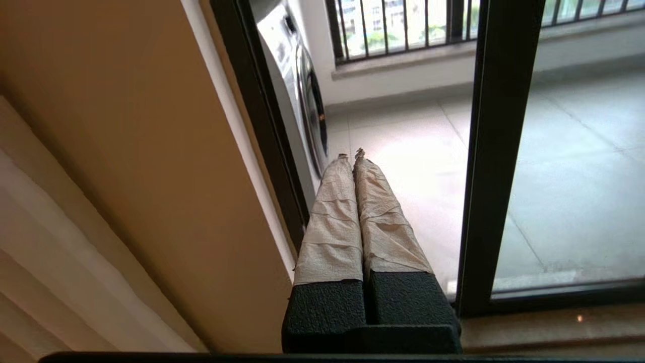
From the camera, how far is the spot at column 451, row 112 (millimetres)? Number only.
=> 1816
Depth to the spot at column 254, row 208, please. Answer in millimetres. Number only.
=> 575
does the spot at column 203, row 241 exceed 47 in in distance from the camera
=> no
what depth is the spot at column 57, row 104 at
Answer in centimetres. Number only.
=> 42.9
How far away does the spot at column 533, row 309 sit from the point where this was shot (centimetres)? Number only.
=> 93.8
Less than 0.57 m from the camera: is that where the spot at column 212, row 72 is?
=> yes
